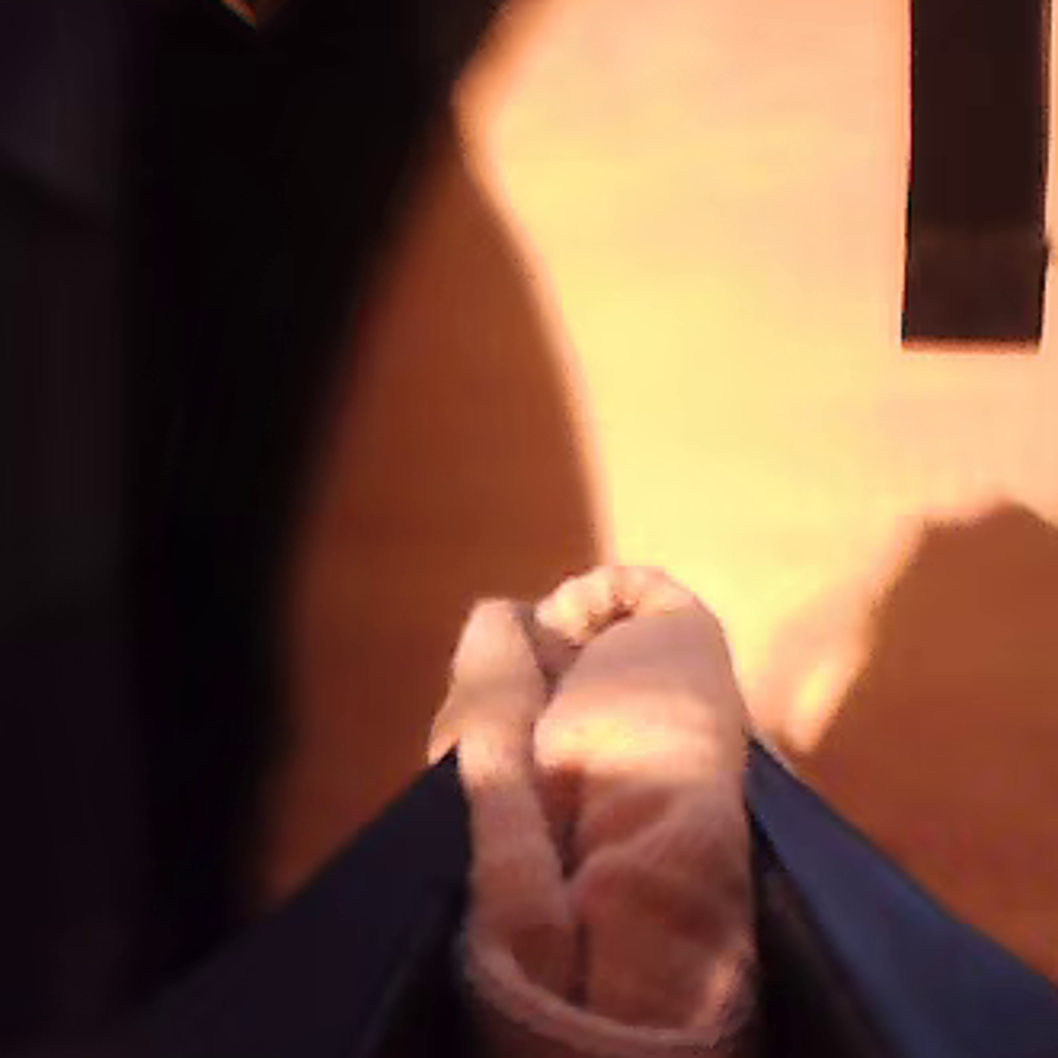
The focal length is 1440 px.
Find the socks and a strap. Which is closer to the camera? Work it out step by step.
Socks: pixel (612, 755), depth ≈ 11.1 cm
Strap: pixel (979, 17), depth ≈ 30.4 cm
Compare the depths: 11.1 < 30.4
Closer to the camera: socks
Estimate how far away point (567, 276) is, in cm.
31.3
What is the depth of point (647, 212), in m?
0.312
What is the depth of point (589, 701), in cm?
11.6
